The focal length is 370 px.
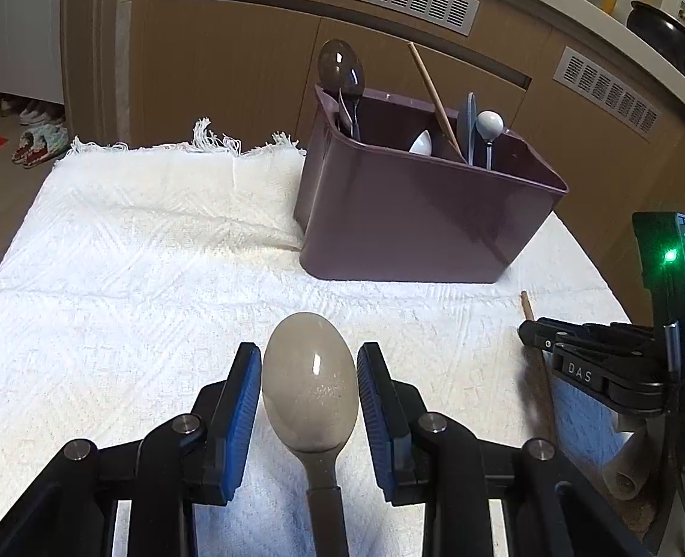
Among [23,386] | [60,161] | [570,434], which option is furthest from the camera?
[60,161]

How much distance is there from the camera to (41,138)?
0.99 m

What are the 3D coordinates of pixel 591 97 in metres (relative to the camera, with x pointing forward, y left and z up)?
(0.582, -0.538, 0.368)

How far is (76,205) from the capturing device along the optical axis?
23.6cm

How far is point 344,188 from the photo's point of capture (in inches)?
7.91

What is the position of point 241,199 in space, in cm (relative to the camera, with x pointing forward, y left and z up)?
(29.4, 8.3, 6.5)

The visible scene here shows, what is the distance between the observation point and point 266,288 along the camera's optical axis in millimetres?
239

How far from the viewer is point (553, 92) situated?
608 millimetres

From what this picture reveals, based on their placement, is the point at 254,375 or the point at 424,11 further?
the point at 424,11

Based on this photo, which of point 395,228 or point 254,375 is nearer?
point 254,375

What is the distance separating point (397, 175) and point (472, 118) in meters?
0.10

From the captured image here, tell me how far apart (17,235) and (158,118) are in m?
0.83

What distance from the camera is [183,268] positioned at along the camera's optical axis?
0.23 meters

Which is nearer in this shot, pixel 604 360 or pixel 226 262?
pixel 604 360

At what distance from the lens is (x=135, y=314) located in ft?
0.65

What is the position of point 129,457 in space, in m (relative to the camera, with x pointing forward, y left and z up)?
(0.065, 0.046, -0.041)

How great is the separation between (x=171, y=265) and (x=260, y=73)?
2.246 ft

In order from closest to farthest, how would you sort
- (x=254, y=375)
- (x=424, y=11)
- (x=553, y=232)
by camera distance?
(x=254, y=375), (x=553, y=232), (x=424, y=11)

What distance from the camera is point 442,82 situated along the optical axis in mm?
664

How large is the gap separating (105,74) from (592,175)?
1.22 m

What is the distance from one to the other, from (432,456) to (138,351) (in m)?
0.17

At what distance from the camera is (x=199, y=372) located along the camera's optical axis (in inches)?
7.36

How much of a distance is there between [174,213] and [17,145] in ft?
4.97
